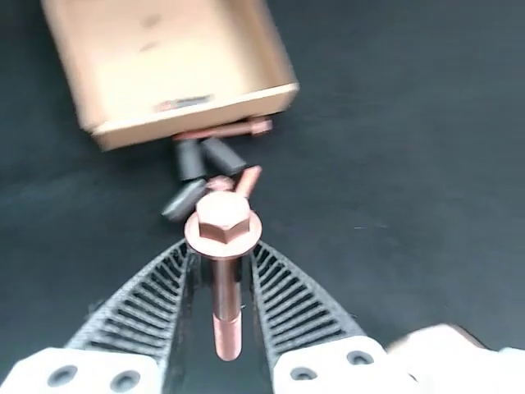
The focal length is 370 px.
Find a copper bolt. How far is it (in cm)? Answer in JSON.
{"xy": [256, 126], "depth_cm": 31.6}
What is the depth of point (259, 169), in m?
0.325
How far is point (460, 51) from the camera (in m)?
0.427
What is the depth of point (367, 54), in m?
0.391
